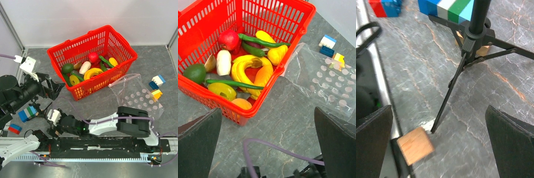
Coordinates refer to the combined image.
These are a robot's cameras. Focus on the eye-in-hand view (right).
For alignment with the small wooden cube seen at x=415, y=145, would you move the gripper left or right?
Easy: left.
